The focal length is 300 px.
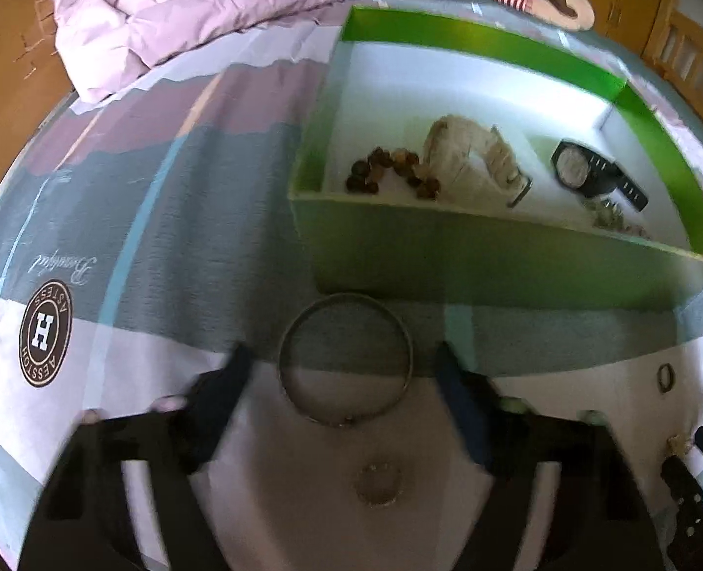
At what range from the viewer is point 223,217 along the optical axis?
162 millimetres

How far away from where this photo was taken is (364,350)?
135 millimetres

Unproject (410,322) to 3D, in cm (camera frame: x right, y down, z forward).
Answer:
(2.8, 1.7, 14.0)

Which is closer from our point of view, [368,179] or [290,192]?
[290,192]

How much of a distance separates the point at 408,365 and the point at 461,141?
0.12 meters

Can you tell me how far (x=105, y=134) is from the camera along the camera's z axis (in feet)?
0.69

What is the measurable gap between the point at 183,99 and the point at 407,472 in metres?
0.34

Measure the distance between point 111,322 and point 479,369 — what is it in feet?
0.66

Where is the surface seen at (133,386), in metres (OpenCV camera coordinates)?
(-0.113, 0.055, 0.121)

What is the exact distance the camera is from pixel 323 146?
11.5 cm

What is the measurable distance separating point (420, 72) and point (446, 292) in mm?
199

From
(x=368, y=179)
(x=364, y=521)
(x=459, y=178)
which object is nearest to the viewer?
(x=364, y=521)

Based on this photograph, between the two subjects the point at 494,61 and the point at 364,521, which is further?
the point at 494,61

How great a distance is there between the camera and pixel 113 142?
0.667 ft

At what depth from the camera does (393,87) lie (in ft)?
0.71

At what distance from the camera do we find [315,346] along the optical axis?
13.5 centimetres

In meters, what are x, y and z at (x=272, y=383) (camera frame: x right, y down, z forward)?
(-0.035, 0.044, 0.127)

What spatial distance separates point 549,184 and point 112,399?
309 millimetres

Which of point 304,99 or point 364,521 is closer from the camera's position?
point 364,521

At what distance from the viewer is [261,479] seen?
108mm

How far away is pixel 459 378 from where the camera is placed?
97 mm

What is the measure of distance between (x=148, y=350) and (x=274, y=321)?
70 mm

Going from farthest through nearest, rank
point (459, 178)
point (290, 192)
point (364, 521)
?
1. point (459, 178)
2. point (364, 521)
3. point (290, 192)
